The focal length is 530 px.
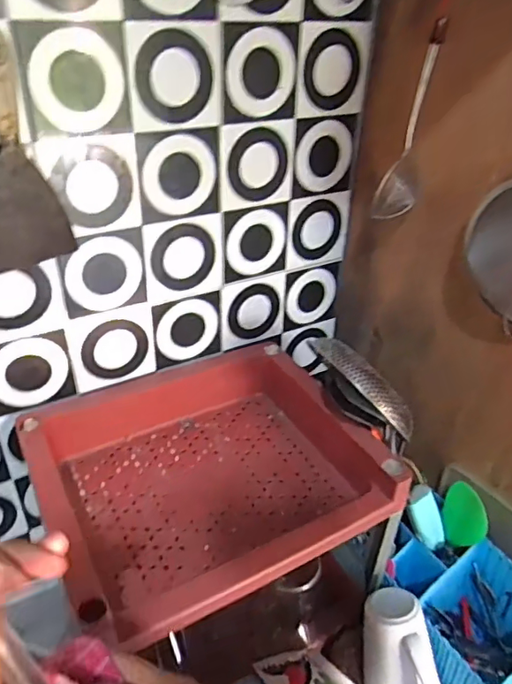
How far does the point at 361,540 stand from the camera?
28.54 inches

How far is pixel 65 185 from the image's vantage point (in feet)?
1.754

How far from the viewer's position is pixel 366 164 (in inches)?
27.64

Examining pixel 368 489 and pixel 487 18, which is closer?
pixel 487 18

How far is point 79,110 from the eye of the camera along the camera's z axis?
1.668ft

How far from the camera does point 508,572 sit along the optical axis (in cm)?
63.4

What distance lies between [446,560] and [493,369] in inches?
9.70

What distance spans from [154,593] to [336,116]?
58.1 centimetres

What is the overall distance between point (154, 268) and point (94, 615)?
1.221ft

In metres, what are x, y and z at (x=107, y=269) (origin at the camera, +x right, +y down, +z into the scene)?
(-0.170, -0.083, 0.606)

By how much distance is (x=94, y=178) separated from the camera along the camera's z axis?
1.794ft

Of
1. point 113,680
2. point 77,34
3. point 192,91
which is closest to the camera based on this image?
point 113,680

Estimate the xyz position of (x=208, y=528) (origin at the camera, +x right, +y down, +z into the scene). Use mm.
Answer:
(-53, 208, 593)

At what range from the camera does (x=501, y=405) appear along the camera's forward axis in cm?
60.4

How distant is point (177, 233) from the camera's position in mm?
630

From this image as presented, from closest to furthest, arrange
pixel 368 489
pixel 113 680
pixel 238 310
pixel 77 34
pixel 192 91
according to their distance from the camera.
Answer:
pixel 113 680 → pixel 77 34 → pixel 192 91 → pixel 368 489 → pixel 238 310

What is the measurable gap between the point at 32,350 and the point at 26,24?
324mm

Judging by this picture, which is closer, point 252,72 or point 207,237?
point 252,72

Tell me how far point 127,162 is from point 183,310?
20.2 centimetres

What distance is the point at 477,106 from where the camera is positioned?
53.8cm

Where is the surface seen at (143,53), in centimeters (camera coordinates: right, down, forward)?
(-10.9, -27.8, 51.2)

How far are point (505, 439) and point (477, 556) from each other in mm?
174

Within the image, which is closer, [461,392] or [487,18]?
[487,18]
